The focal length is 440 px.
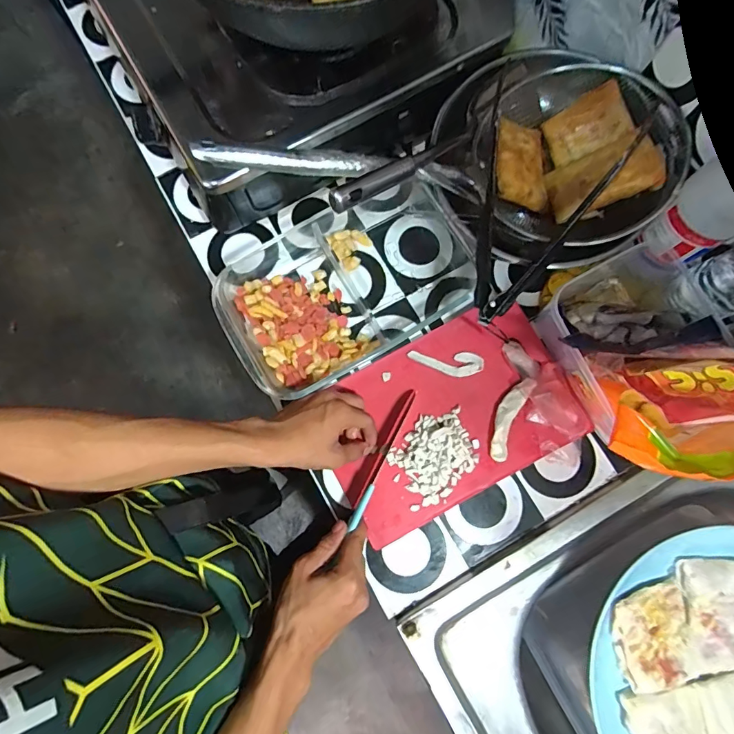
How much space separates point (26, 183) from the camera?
153.0 centimetres

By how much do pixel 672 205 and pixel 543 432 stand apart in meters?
0.261

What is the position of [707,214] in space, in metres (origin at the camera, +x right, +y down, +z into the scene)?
(0.328, -0.147, 0.427)

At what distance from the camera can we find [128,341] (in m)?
1.404

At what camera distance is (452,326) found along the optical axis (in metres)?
0.515

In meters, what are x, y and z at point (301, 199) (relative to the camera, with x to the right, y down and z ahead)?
(-0.081, -0.207, 0.546)

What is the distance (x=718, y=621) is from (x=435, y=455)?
0.293 m

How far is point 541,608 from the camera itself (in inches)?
20.66

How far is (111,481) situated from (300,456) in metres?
0.156

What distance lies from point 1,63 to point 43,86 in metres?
0.283

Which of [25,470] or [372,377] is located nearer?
[25,470]

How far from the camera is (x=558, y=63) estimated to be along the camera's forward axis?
0.488 meters

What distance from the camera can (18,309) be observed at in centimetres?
142.7

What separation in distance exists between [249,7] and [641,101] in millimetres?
401

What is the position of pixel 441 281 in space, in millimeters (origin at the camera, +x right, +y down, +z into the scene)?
(90, -104, 540)

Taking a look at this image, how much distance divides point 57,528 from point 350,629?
1.104 meters

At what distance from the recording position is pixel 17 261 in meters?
1.447

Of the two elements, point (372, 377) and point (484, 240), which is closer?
point (484, 240)

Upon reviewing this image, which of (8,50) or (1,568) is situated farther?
(8,50)

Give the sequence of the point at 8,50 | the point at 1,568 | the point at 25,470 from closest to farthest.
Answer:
the point at 1,568 → the point at 25,470 → the point at 8,50

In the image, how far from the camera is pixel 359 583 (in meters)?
0.402

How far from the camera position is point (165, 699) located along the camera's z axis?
29.2 centimetres

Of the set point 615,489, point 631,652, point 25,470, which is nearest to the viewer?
point 25,470
